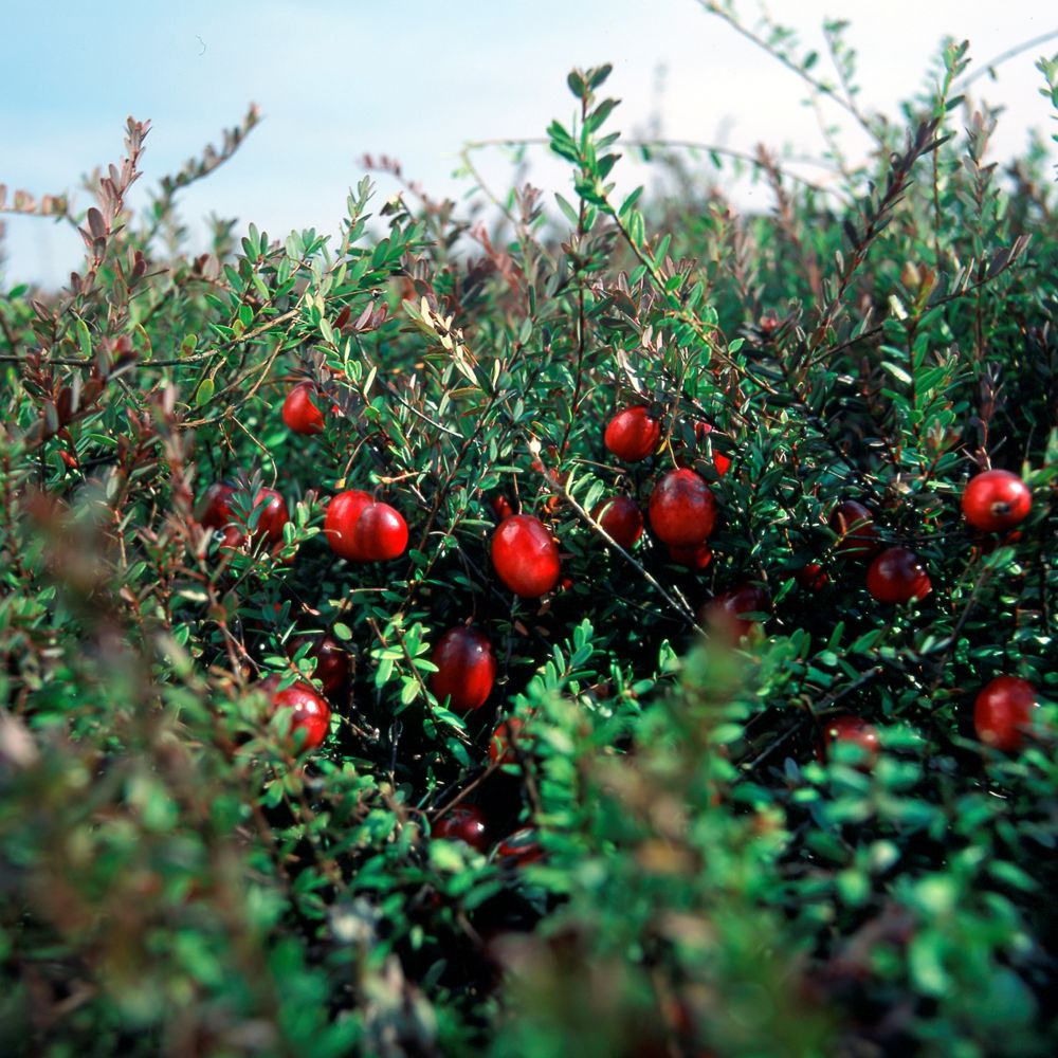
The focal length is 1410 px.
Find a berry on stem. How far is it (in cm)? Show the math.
Pixel: (525, 555)
Edges: (512, 515), (539, 596)
Apparent span = sqrt((539 - 512)**2 + (596 - 515)**2) = 85 px
True span ~ 1.8 cm
Depth = focal length * true span / apparent span = 1410 * 1.8 / 85 = 29.9 cm
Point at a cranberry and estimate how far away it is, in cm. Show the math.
Pixel: (463, 669)
Edges: (462, 712), (463, 625)
Apparent span = sqrt((463 - 462)**2 + (712 - 625)**2) = 87 px
True span ~ 1.9 cm
Depth = focal length * true span / apparent span = 1410 * 1.9 / 87 = 30.8 cm
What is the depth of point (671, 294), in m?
0.312
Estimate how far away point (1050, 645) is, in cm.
28.7
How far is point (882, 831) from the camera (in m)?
0.274
